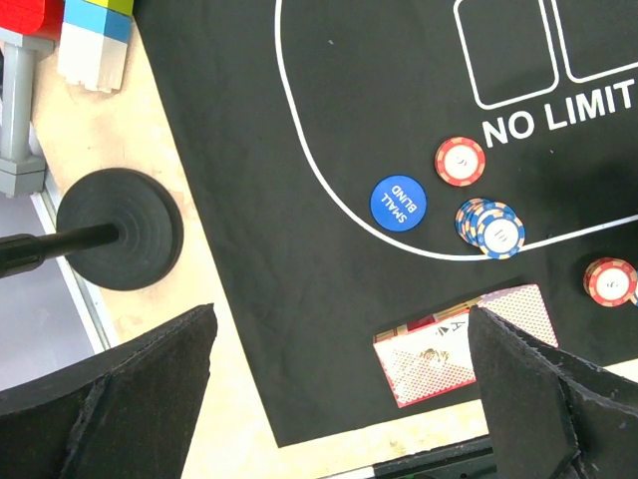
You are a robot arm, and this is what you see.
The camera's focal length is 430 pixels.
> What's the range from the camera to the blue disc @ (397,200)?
37.3 cm
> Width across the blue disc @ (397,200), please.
4.9 cm
